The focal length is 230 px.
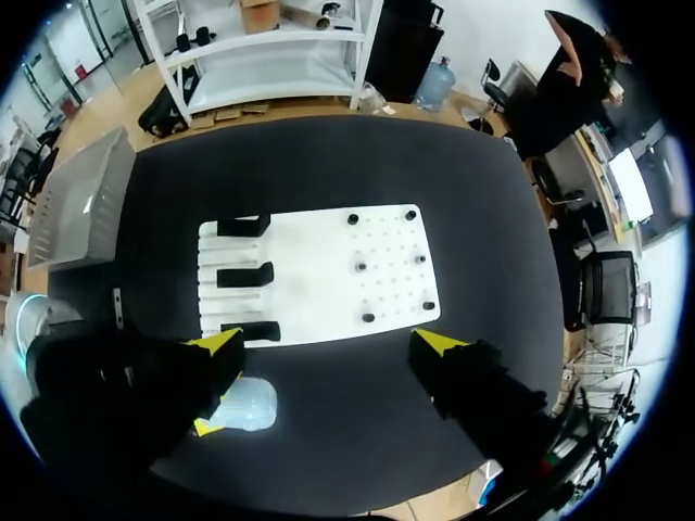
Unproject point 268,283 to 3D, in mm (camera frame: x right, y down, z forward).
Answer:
(-75, 35, 255)

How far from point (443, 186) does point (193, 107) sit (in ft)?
5.082

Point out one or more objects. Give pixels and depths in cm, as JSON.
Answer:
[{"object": "case", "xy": [247, 407], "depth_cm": 9.4}, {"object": "board", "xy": [327, 272], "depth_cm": 26.6}]

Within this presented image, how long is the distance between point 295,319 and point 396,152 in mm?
288

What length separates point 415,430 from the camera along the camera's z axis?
227 millimetres

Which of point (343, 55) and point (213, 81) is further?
point (343, 55)

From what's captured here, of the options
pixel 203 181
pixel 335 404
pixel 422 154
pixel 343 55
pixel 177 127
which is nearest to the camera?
pixel 335 404

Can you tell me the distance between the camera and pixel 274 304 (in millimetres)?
250

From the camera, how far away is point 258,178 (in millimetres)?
293

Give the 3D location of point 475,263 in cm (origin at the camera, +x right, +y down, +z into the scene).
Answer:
(21.0, 1.5, 29.8)

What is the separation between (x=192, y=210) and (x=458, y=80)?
2.224 meters

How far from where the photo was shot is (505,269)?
0.303 metres

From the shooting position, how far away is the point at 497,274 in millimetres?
298

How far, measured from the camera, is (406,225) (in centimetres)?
29.4

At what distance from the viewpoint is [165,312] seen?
0.232m

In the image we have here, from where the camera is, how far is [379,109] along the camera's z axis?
129.9cm

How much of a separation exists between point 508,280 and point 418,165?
0.799ft

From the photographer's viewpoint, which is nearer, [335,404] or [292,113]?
[335,404]
